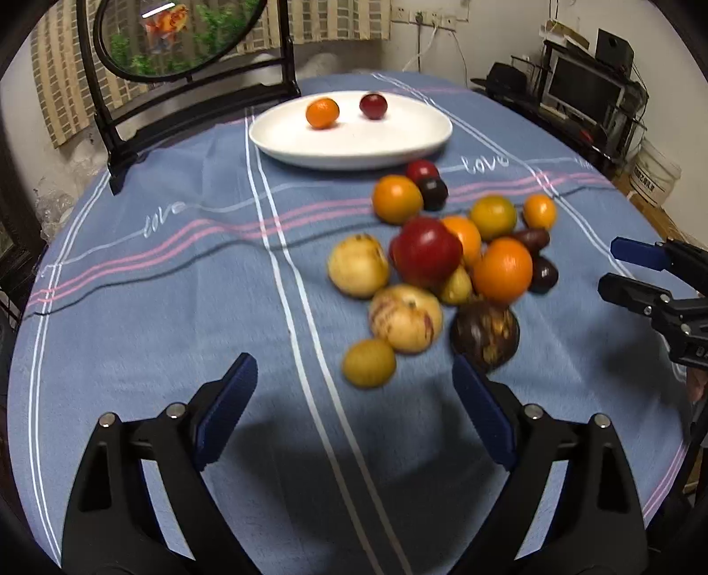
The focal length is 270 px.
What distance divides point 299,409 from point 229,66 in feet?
3.712

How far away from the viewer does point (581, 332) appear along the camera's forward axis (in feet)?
0.488

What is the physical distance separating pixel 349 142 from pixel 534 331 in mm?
281

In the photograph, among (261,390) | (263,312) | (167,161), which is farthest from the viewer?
(167,161)

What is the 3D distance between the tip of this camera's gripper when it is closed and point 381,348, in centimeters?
1.4

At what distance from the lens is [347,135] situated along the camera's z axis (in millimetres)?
313

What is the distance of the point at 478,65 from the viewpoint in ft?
3.119

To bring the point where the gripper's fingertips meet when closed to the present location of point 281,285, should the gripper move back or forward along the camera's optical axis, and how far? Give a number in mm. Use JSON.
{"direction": "forward", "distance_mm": 45}

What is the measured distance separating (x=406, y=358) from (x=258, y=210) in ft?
0.585

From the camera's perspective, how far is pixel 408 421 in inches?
4.97

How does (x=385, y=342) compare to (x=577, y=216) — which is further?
(x=577, y=216)

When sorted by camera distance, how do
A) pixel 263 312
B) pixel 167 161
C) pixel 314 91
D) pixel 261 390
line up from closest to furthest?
pixel 261 390 → pixel 263 312 → pixel 167 161 → pixel 314 91

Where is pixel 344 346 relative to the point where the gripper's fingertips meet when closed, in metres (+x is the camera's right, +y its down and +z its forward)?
(-0.005, 0.003, 0.023)

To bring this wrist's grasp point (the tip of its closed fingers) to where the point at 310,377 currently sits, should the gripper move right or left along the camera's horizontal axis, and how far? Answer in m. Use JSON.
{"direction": "left", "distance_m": 0.023}

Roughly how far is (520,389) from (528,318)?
53 mm

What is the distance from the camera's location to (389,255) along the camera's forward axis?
19.2 centimetres

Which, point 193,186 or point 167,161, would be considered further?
point 167,161

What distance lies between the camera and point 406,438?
12.1 cm

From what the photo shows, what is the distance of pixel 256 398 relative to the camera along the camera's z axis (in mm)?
134

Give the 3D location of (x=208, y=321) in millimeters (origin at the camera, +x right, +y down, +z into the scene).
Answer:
(-97, 27, 162)

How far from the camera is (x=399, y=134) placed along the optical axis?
1.034ft

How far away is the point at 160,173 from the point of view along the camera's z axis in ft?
0.968

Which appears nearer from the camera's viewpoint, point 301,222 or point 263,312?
point 263,312

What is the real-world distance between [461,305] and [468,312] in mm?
14

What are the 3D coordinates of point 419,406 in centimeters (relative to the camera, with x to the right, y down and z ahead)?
(3.5, 6.7, 13.1)

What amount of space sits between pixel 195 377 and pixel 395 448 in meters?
0.123

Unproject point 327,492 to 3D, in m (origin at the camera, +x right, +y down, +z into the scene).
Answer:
(-0.013, 0.104, 0.104)
